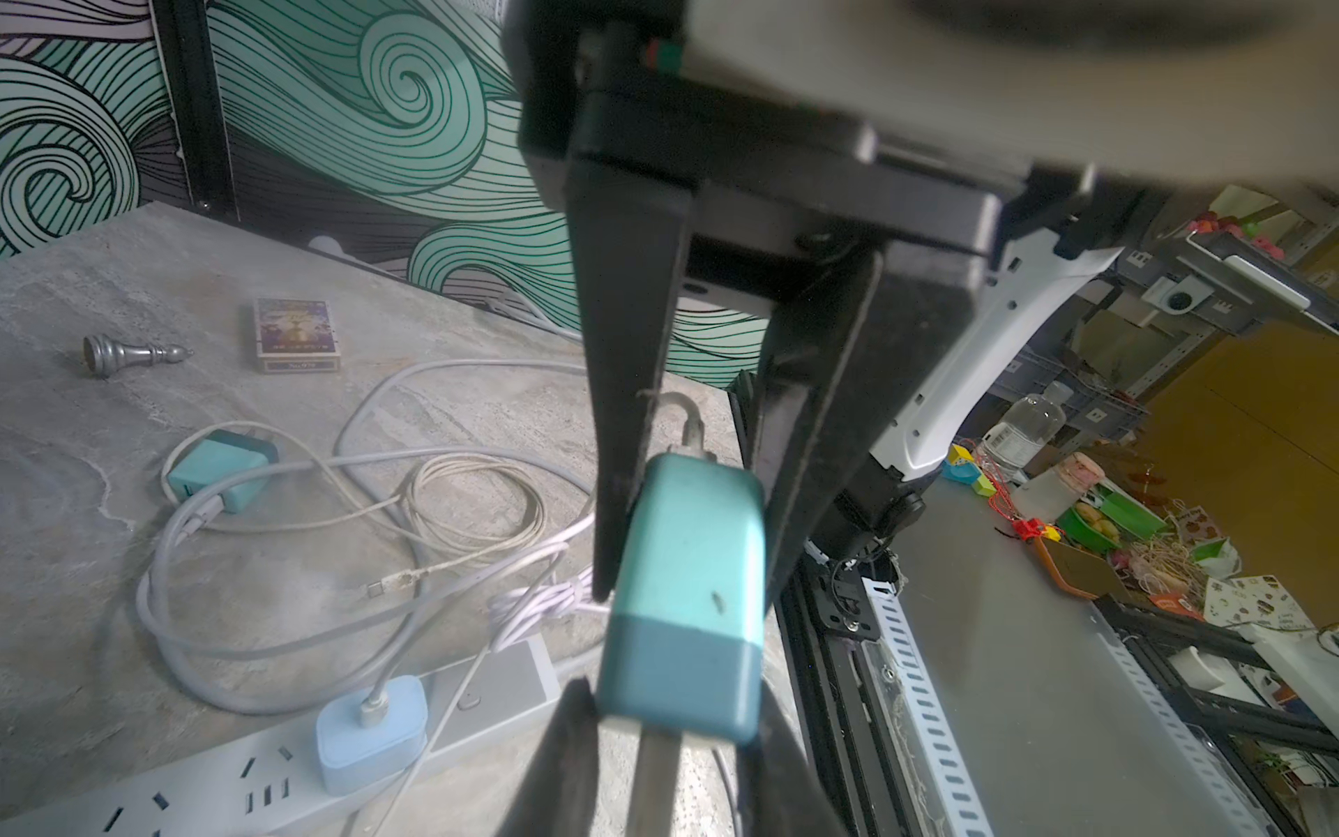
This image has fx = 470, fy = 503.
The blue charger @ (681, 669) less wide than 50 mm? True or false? True.
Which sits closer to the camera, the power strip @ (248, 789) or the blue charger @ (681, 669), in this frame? The blue charger.
